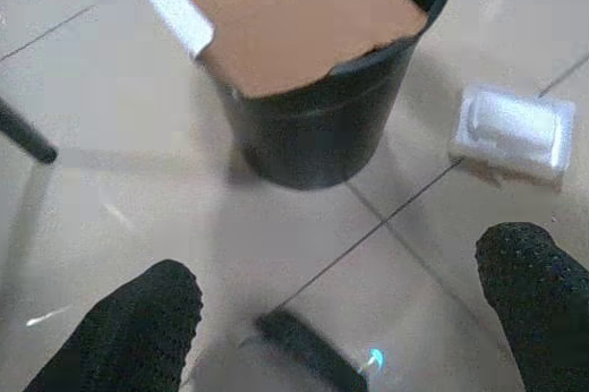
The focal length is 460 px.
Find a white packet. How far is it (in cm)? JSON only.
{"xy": [511, 134], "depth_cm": 59.6}
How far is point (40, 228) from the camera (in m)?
0.60
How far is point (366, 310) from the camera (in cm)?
56.5
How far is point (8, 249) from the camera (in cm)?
59.5
